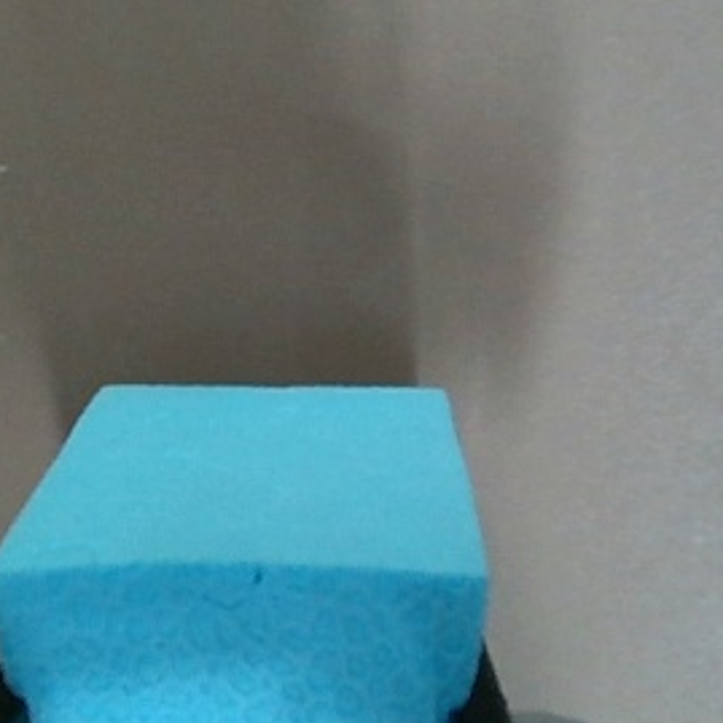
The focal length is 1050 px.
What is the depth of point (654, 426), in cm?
18.8
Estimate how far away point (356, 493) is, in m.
0.139
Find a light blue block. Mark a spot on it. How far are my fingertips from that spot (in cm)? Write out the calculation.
Where the fingertips would meet: pixel (257, 690), depth ≈ 16.4 cm
Light blue block: pixel (240, 579), depth ≈ 12.2 cm
Forward = object depth - fingertip depth = 12.2 - 16.4 = -4.2 cm
Right of the fingertips ≈ 0.1 cm
Down from the fingertips ≈ -2.9 cm
Distance = √(forward² + right² + down²) = √((-4.2)² + 0.1² + (-2.9)²) = 5.1 cm
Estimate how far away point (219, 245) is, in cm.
19.5
